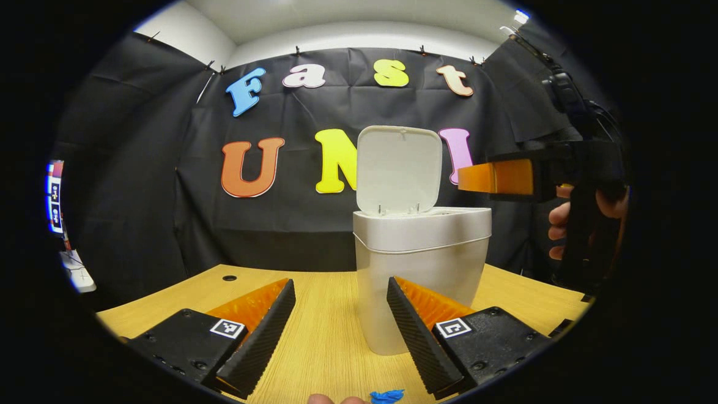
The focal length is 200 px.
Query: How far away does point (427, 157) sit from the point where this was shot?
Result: It's 379 mm away.
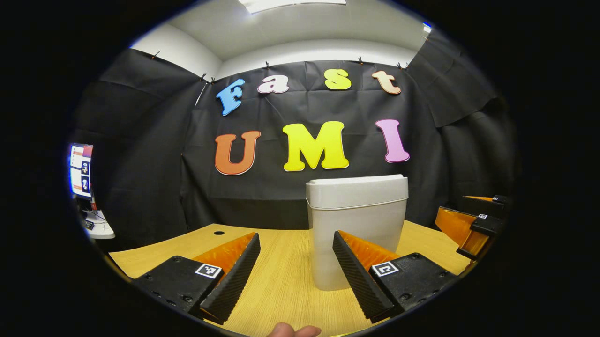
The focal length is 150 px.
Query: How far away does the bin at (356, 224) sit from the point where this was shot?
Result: It's 192 mm away.
